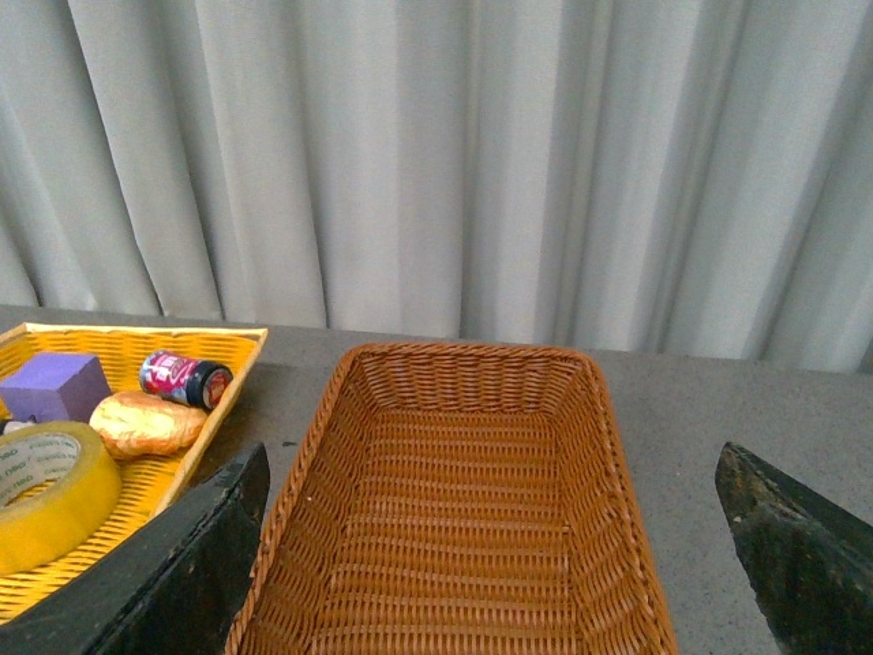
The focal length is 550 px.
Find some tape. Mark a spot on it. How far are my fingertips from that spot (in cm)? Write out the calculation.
Where the fingertips would meet: pixel (480, 456), depth ≈ 10.0 cm
Tape: pixel (48, 496), depth ≈ 39.0 cm
Forward = object depth - fingertip depth = 39.0 - 10.0 = 29.0 cm
Right of the fingertips ≈ -29.0 cm
Down from the fingertips ≈ 9.5 cm
Straight-line distance = √(forward² + right² + down²) = √(29.0² + (-29.0)² + 9.5²) = 42.1 cm
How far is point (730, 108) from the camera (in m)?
0.557
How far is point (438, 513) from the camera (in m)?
0.425
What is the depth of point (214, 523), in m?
0.076
